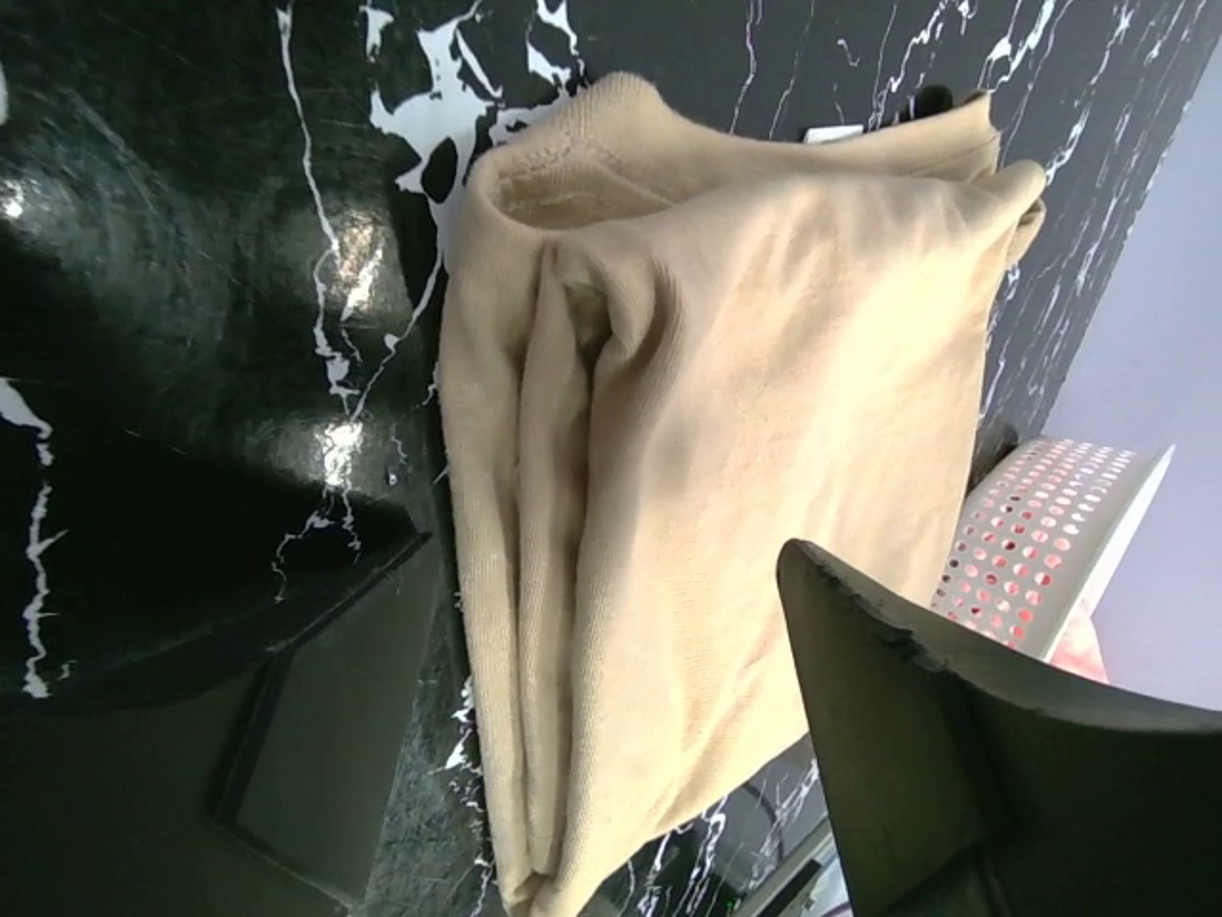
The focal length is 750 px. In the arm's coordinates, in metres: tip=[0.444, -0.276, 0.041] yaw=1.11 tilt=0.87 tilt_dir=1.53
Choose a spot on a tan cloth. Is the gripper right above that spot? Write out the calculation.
Tan cloth: pixel (715, 335)
Where the gripper would land: (602, 560)
Error right in the image ≈ 0.030 m
Error up in the image ≈ 0.041 m
Image right, in the arm's axes = (cos(yaw), sin(yaw)) = (cos(1.11), sin(1.11)) = (0.445, 0.896)
Image up, in the arm's axes = (-sin(yaw), cos(yaw)) = (-0.896, 0.445)
Move = error right × image right + error up × image up = 0.030 × (0.445, 0.896) + 0.041 × (-0.896, 0.445) = (-0.023, 0.045) m
Target = tip + move = (0.444, -0.276) + (-0.023, 0.045) = (0.421, -0.231) m
Distance to move = √((-0.023)² + 0.045²) = 0.051 m
Lined up (within 0.02 m)? 0.051 ≥ 0.02, so no
